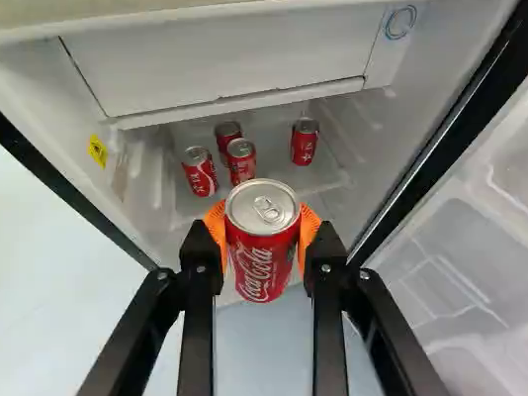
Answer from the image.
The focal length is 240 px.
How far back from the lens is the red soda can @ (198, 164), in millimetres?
431

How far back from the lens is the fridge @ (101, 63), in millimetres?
221

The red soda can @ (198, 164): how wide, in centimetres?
5.3

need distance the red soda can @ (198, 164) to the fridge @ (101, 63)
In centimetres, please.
23.1

